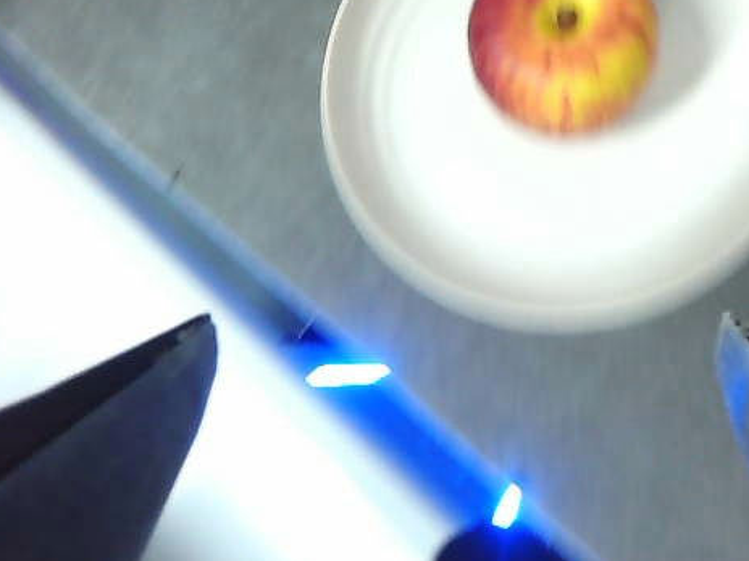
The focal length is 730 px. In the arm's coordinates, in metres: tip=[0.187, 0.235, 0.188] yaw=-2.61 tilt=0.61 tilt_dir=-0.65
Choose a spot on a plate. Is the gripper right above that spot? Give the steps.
Plate: at (527, 229)
Where the gripper would land: (585, 334)
Error right in the picture ≈ -0.022 m
Error up in the picture ≈ 0.043 m
Picture right, in the arm's axes = (cos(yaw), sin(yaw)) = (cos(-2.61), sin(-2.61)) = (-0.862, -0.507)
Picture up, in the arm's axes = (-sin(yaw), cos(yaw)) = (0.507, -0.862)
Move = error right · picture right + error up · picture up = -0.022 · (-0.862, -0.507) + 0.043 · (0.507, -0.862) = (0.041, -0.026) m
Goal = tip + move = (0.187, 0.235) + (0.041, -0.026) = (0.228, 0.209) m
Length of the move = √(0.041² + (-0.026)²) = 0.049 m
Lined up (within 0.02 m)? 0.049 ≥ 0.02, so no
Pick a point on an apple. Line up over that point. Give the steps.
Apple: at (562, 23)
Where the gripper would land: (585, 334)
Error right in the picture ≈ 0.001 m
Error up in the picture ≈ 0.105 m
Picture right, in the arm's axes = (cos(yaw), sin(yaw)) = (cos(-2.61), sin(-2.61)) = (-0.862, -0.507)
Picture up, in the arm's axes = (-sin(yaw), cos(yaw)) = (0.507, -0.862)
Move = error right · picture right + error up · picture up = 0.001 · (-0.862, -0.507) + 0.105 · (0.507, -0.862) = (0.052, -0.091) m
Goal = tip + move = (0.187, 0.235) + (0.052, -0.091) = (0.239, 0.144) m
Length of the move = √(0.052² + (-0.091)²) = 0.105 m
Lined up before the move (within 0.02 m)? 0.105 ≥ 0.02, so no
